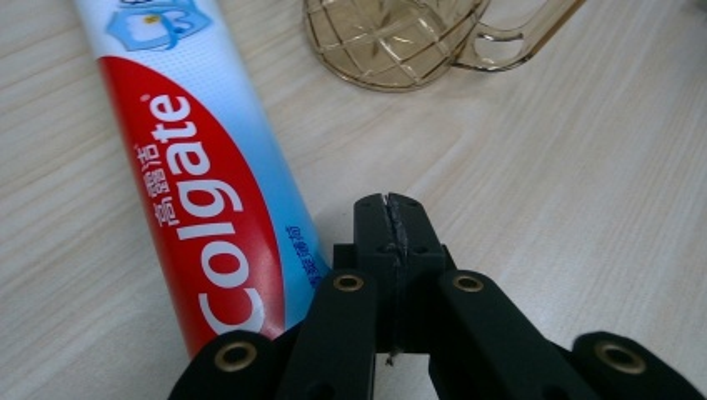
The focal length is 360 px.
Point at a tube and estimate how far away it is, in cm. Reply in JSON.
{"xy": [195, 179], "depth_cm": 9.6}
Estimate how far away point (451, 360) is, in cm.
6.7
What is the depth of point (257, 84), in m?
0.14
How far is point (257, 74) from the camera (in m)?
0.15
